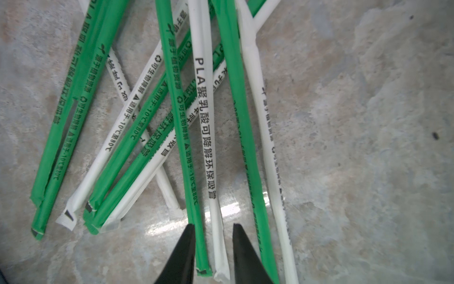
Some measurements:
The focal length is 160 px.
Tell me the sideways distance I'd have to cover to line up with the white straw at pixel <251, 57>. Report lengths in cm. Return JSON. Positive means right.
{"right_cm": 2.0}
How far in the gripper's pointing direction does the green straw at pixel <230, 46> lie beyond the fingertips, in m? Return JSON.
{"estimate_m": 0.047}
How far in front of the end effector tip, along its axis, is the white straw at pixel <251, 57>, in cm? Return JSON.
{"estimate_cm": 4.9}
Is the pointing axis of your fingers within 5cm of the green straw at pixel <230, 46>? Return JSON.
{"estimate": false}
